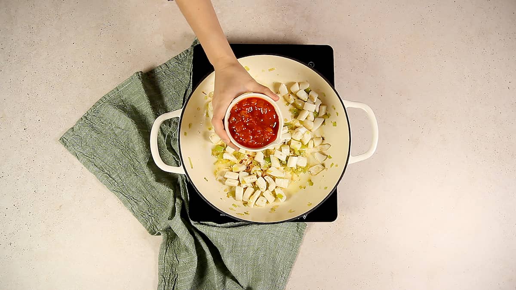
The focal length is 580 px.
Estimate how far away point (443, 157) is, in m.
1.181
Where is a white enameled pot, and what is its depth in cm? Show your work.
Pixel: (203, 144)
Edge pixels: (152, 154), (377, 129)
Apparent size = sqrt((377 - 152)^2 + (154 - 129)^2) = 226 px
Physical size: about 41.4 cm
Depth = focal length * physical size / apparent size = 580 * 41.4 / 226 = 106.2 cm
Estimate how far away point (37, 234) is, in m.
1.141
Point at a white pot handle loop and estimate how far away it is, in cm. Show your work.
Pixel: (155, 143)
Edge pixels: (162, 114), (165, 171)
Apparent size = sqrt((165 - 162)^2 + (171 - 114)^2) = 57 px
Physical size: about 9.9 cm
Depth = focal length * physical size / apparent size = 580 * 9.9 / 57 = 100.7 cm
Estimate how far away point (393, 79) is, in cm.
118.9
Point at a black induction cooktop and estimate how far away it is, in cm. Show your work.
Pixel: (242, 50)
Edge pixels: (236, 220), (281, 45)
Apparent size = sqrt((281 - 236)^2 + (220 - 45)^2) = 181 px
Physical size: about 34.7 cm
Depth = focal length * physical size / apparent size = 580 * 34.7 / 181 = 111.2 cm
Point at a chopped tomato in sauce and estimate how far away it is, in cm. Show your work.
Pixel: (253, 123)
Edge pixels: (234, 105), (274, 140)
Apparent size = sqrt((274 - 234)^2 + (140 - 105)^2) = 53 px
Physical size: about 8.6 cm
Depth = focal length * physical size / apparent size = 580 * 8.6 / 53 = 94.1 cm
